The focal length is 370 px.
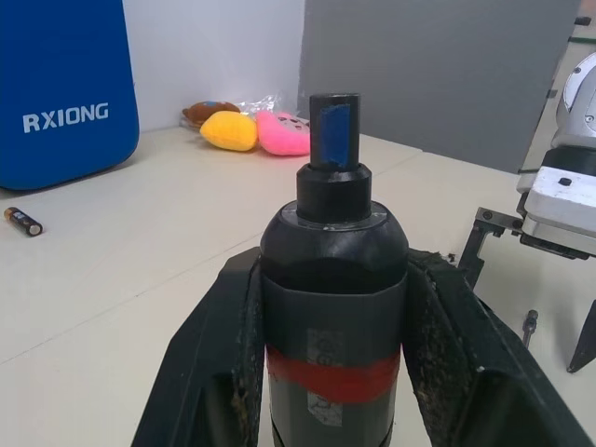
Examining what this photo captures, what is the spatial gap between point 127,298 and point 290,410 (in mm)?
218

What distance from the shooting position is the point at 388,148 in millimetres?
682

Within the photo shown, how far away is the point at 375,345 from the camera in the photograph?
77 millimetres

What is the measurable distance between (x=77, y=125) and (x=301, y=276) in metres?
0.45

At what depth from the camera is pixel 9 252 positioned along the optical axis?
0.30 meters

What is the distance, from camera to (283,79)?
35.40 inches

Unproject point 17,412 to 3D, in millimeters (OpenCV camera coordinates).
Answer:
(-143, 96, 185)

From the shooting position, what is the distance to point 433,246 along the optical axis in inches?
14.39

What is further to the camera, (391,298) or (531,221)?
(531,221)

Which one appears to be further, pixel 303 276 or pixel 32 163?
pixel 32 163

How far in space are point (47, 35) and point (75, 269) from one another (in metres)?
0.25

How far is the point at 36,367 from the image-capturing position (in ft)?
0.68

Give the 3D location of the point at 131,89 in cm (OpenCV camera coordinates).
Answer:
(-21.2, -17.0, 46.1)

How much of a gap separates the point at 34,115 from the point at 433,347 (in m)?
0.46

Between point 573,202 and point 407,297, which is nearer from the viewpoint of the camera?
point 407,297

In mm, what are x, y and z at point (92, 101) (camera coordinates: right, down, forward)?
(-241, -143, 426)

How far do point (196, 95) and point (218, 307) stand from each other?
725mm

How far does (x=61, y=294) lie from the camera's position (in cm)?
26.3

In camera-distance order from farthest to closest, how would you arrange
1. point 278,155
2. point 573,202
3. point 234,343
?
point 278,155 > point 573,202 > point 234,343

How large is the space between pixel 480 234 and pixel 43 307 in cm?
31.2

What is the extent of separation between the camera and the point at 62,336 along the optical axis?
0.23 meters

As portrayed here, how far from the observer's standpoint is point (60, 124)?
404mm

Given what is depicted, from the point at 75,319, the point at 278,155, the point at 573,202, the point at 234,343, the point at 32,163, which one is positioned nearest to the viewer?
the point at 234,343
